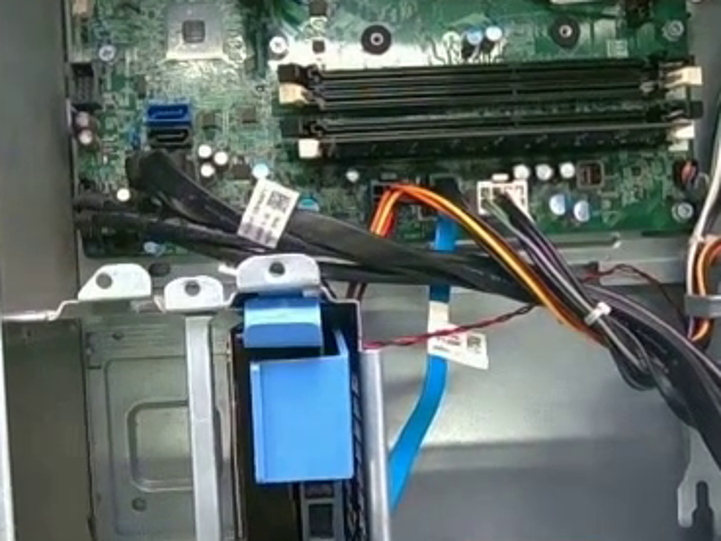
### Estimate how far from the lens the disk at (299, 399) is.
16.2 cm

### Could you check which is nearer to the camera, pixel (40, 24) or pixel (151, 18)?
pixel (40, 24)

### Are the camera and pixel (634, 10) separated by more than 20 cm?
yep

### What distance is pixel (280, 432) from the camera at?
16.1 cm

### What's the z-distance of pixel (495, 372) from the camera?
32.7 cm

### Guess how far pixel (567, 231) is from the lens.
31.5 cm

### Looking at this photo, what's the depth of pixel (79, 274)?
29.3 cm

